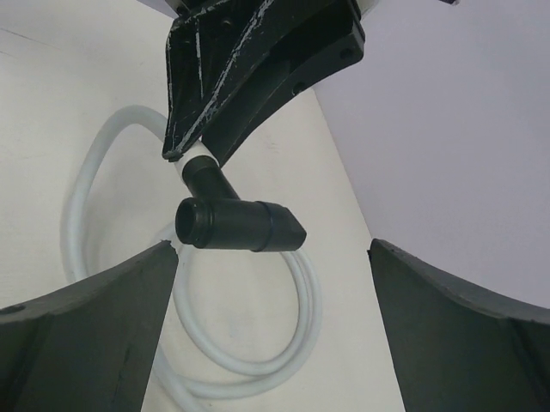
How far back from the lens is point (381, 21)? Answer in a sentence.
It's 0.776 m away.
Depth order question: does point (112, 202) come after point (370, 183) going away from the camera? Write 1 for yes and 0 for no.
0
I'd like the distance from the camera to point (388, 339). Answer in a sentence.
I'd say 0.128 m.
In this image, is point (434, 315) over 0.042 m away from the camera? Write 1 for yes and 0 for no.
1
